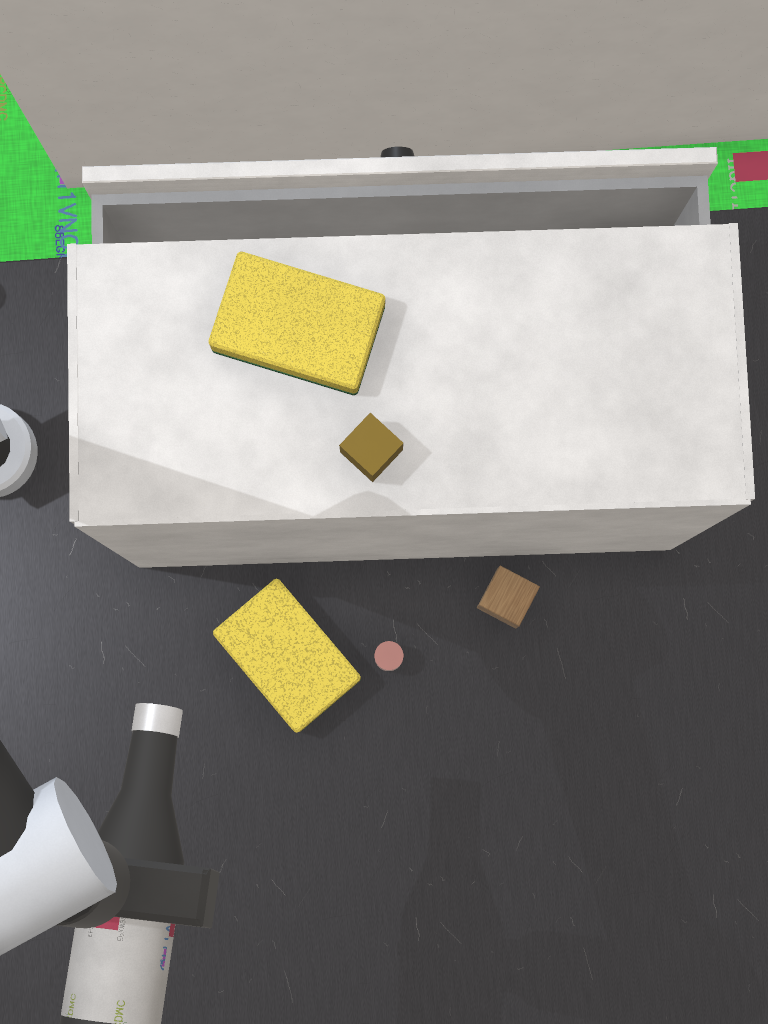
the block seen at (371, 447) grasp width (millimetres) = 33
true distance the block seen at (371, 447) to the cylinder seen at (388, 656) (millimetres) = 327
depth to the block seen at (371, 447) (millimetres) = 1077
